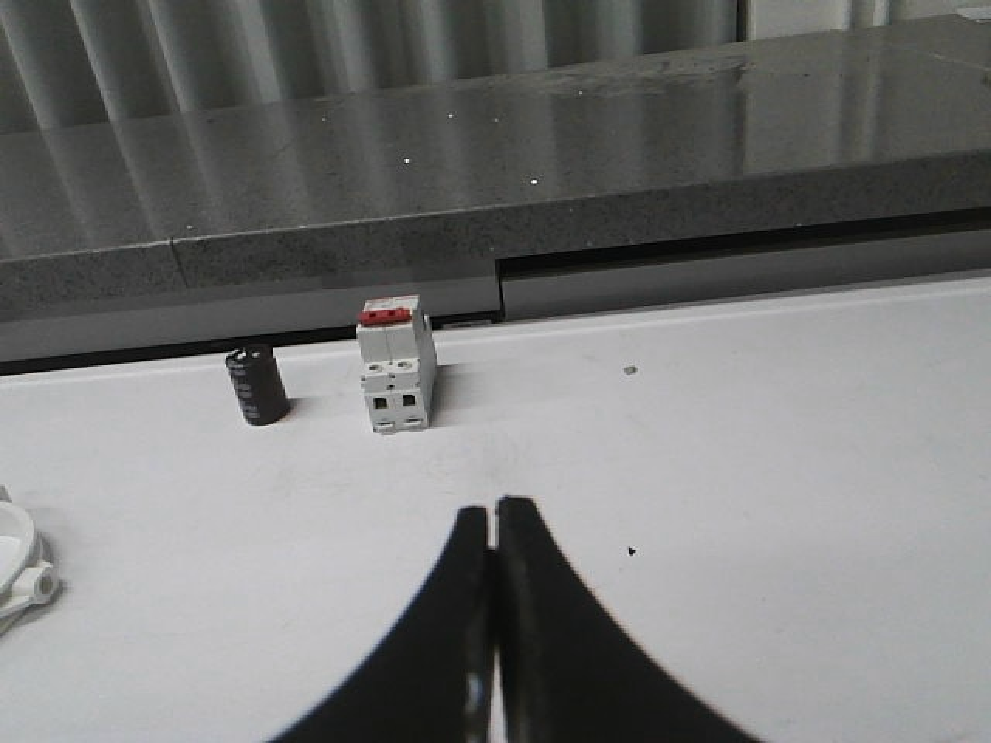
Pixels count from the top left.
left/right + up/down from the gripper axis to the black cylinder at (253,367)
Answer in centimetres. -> 15.3 cm to the left and 10.4 cm down
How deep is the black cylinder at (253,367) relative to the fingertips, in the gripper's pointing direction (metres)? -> About 0.342 m
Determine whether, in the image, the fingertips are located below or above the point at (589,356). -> Below
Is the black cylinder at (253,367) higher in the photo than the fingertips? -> Yes
